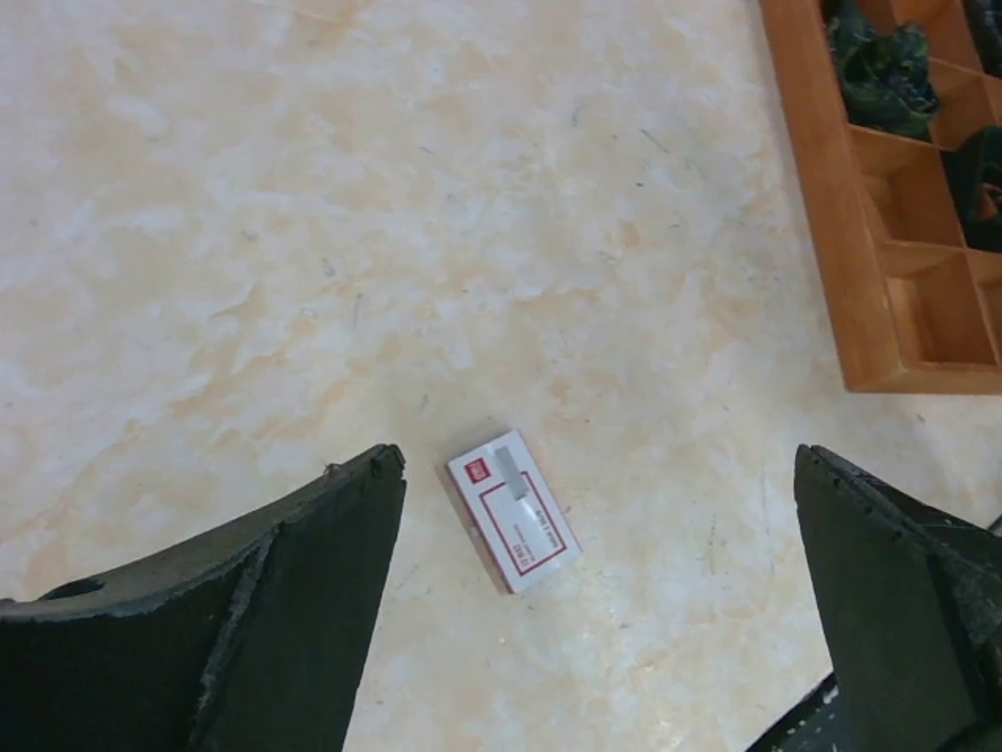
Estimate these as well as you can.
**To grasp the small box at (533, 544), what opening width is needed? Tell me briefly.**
The breadth of the small box at (533, 544) is about 3.8 centimeters.

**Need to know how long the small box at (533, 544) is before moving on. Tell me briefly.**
The maximum extent of the small box at (533, 544) is roughly 6.8 centimeters.

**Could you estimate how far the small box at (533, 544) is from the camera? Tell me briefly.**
The small box at (533, 544) has a depth from the camera of 31.9 centimeters.

